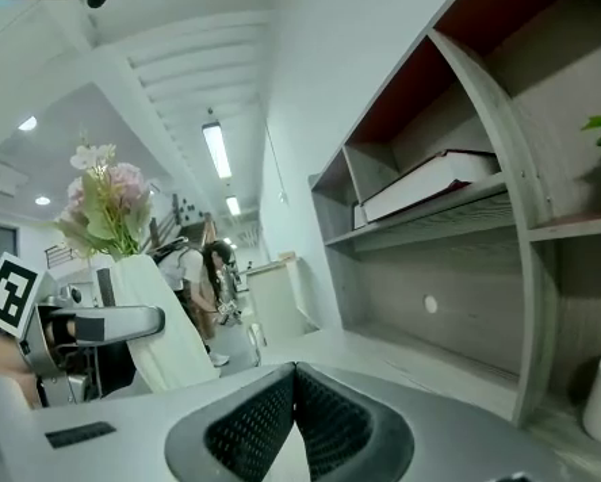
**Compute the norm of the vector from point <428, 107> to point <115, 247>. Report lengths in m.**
~0.570 m

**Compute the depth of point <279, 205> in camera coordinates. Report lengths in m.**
2.162 m or so.

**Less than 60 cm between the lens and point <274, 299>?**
no

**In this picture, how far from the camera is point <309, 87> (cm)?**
The depth is 91.5 cm.

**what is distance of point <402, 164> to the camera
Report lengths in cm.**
It's about 47.3 cm away.

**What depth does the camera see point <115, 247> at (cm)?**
16.5 cm or so.

